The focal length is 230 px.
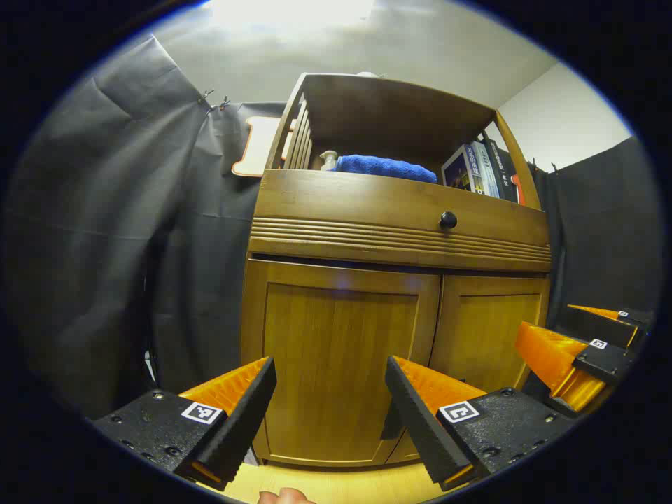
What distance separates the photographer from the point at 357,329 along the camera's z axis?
0.28m

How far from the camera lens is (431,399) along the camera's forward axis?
80 millimetres

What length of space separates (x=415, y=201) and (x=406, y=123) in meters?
0.47

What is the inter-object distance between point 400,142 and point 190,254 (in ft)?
2.65

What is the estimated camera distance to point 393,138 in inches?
25.66

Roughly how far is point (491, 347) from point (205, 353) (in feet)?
2.65

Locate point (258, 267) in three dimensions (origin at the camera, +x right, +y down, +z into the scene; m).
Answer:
(-0.098, 0.022, 0.272)

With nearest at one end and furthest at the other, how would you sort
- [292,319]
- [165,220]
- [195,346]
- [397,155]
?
1. [292,319]
2. [165,220]
3. [195,346]
4. [397,155]

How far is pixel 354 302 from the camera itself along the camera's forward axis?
10.93 inches

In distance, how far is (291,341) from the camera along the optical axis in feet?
0.88

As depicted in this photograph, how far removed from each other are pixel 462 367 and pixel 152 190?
0.83 meters

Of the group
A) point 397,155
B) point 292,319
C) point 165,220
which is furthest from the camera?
point 397,155

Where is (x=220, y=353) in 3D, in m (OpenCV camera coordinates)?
(-0.389, 0.385, 0.610)

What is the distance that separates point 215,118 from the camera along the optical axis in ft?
2.27

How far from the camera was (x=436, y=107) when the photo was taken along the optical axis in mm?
474

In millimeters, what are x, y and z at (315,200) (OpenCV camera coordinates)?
(-28, -80, 298)

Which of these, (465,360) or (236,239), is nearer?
(465,360)

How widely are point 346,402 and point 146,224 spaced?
635 mm

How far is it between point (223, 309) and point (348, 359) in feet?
1.74

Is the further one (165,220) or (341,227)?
(165,220)

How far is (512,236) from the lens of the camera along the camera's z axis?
0.971ft

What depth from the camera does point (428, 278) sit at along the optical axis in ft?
0.93

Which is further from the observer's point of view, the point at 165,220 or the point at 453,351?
the point at 165,220
